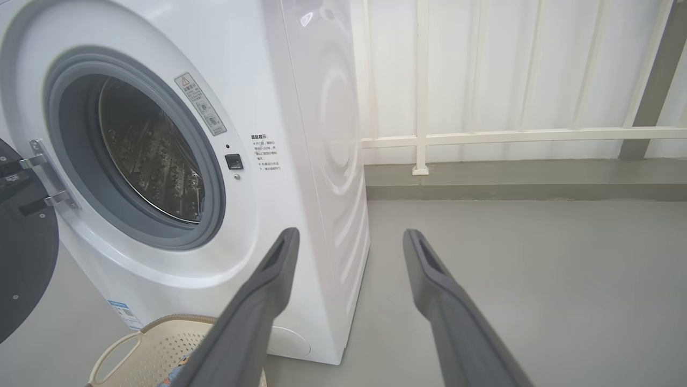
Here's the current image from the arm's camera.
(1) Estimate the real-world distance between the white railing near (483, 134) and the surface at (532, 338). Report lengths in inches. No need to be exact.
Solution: 28 inches
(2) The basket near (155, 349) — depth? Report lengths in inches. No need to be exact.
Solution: 21 inches
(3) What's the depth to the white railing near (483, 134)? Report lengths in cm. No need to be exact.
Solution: 99 centimeters
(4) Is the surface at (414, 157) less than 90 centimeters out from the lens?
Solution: nope
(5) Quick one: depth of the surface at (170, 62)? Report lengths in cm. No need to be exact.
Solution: 31 centimeters
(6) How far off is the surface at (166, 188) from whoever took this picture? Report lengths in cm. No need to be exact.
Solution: 55 centimeters
